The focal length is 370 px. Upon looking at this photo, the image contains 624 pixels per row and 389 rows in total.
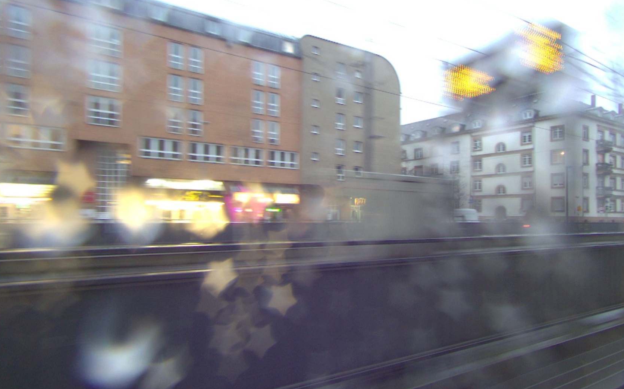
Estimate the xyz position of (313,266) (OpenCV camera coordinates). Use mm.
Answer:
(32, 1966, 10390)

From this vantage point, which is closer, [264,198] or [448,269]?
[448,269]

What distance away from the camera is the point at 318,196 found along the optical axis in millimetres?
40215

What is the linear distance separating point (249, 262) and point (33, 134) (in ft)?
94.0

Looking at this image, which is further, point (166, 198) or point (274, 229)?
point (166, 198)

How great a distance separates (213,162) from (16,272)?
25913mm

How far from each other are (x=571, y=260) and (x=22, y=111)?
3603 centimetres

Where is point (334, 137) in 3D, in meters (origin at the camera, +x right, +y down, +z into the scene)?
(2.36, -5.96, 40.02)

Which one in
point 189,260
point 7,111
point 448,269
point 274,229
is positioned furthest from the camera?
point 7,111

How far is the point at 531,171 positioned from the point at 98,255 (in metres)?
58.0

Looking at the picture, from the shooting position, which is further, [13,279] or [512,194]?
[512,194]

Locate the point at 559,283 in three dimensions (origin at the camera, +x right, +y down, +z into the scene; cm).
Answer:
(250, 87, 371)

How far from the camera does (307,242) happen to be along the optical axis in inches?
527

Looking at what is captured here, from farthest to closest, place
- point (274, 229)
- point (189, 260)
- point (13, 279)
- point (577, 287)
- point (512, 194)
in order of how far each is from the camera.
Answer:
point (512, 194)
point (274, 229)
point (189, 260)
point (13, 279)
point (577, 287)

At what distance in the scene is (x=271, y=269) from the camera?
9780mm

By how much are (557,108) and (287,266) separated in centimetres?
749

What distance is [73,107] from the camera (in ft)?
93.6

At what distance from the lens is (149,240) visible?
1306 cm

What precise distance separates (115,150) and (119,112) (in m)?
3.09

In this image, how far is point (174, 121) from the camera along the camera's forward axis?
34202mm

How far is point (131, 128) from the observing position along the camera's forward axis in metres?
30.4

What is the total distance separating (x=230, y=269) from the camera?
954 cm

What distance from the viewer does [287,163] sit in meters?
37.9
